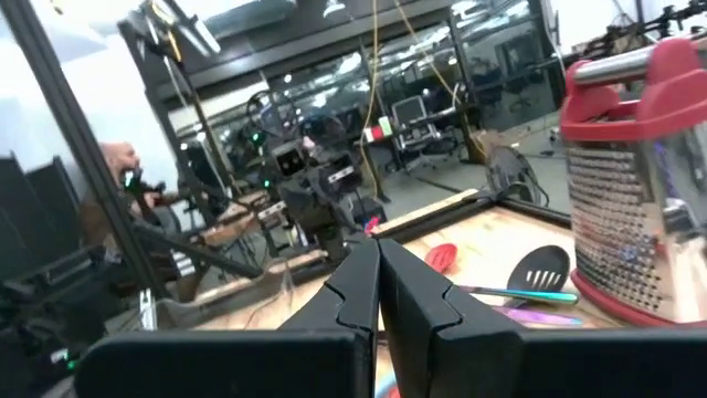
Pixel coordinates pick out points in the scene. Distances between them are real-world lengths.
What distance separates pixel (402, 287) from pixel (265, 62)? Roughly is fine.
approx. 4.6 m

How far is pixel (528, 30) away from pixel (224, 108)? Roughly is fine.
approx. 3.9 m

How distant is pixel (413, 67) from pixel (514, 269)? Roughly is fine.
approx. 4.4 m

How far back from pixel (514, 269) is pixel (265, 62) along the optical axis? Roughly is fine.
approx. 3.8 m

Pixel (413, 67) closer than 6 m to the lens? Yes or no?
yes

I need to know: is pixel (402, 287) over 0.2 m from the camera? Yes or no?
no

